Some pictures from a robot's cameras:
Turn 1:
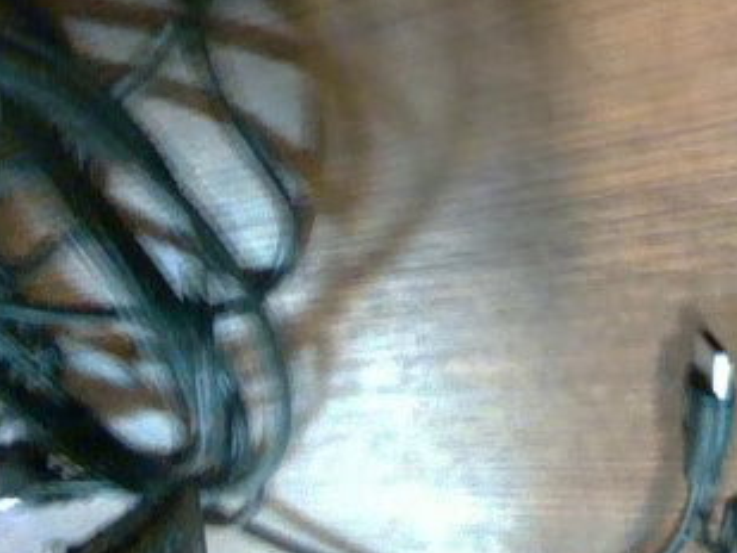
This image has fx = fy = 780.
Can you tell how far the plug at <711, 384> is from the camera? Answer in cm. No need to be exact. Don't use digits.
Thirteen centimetres.
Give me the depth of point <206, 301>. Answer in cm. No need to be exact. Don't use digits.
Sixteen centimetres.
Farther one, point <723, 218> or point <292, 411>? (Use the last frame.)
Point <292, 411>.
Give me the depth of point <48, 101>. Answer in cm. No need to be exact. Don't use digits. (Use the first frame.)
Fourteen centimetres.
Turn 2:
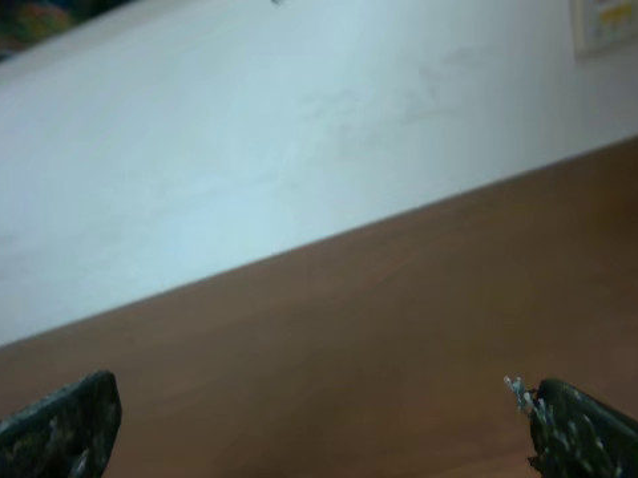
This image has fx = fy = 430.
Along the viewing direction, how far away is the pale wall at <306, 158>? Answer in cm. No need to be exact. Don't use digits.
Sixty-two centimetres.
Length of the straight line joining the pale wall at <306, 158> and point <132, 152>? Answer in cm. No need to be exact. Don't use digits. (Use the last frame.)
Twenty-five centimetres.
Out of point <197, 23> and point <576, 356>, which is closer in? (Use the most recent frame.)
Point <576, 356>.
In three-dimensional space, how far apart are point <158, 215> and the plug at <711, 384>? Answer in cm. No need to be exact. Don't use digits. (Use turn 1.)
Eleven centimetres.
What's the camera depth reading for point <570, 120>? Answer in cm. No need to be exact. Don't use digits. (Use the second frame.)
Fifty-nine centimetres.
